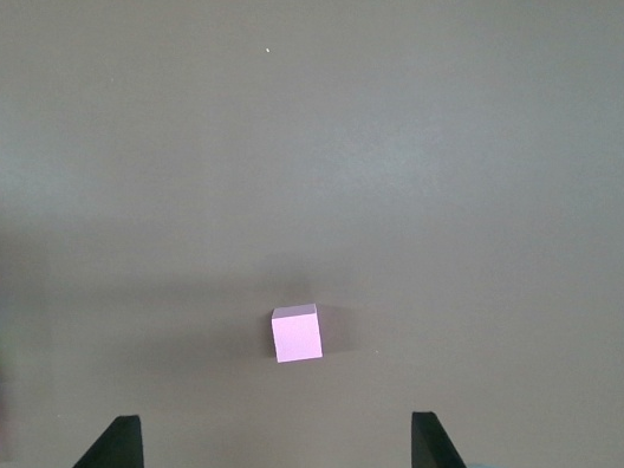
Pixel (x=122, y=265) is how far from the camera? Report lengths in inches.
25.8 inches.

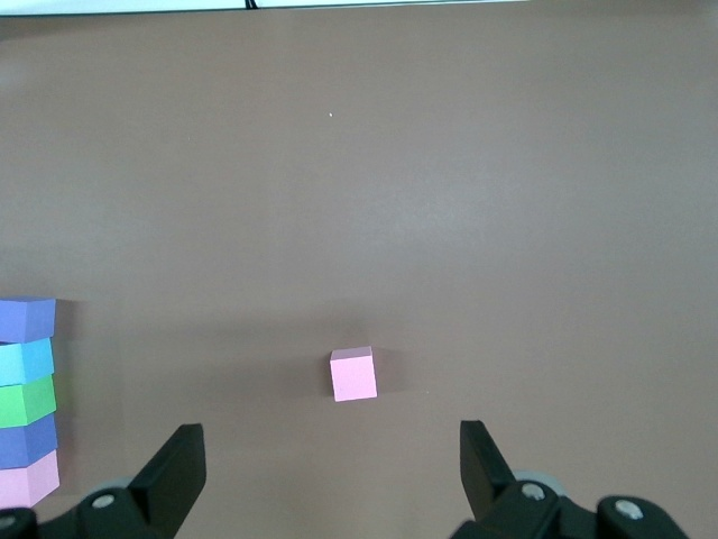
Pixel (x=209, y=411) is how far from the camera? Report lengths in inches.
26.8 inches.

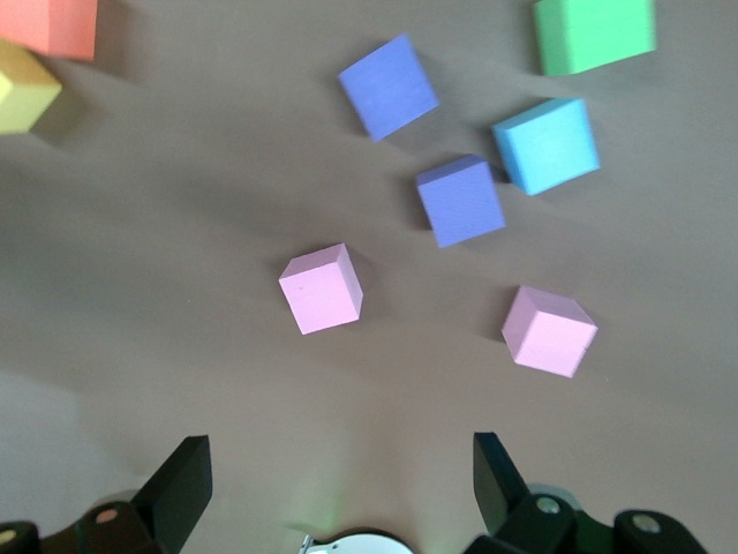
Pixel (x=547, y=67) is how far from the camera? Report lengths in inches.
15.3 inches.

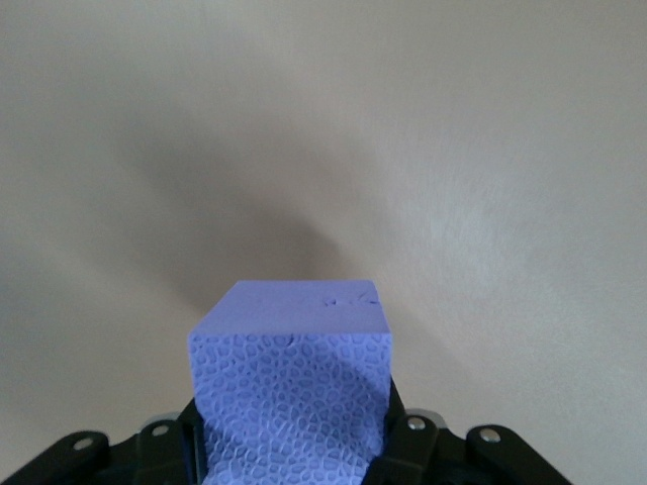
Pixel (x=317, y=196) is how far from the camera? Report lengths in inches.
8.8 inches.

